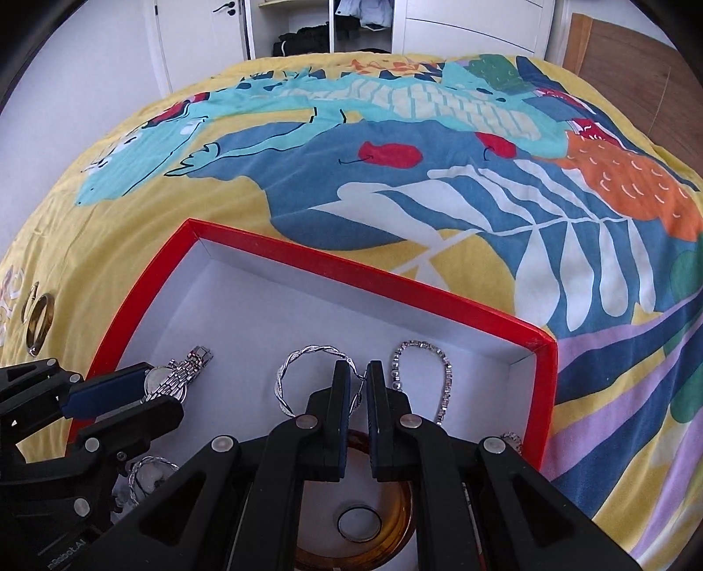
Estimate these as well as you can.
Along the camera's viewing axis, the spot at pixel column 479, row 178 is 196 millimetres out.
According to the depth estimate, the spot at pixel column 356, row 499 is 97 millimetres from the camera.
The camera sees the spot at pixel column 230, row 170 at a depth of 220 millimetres.
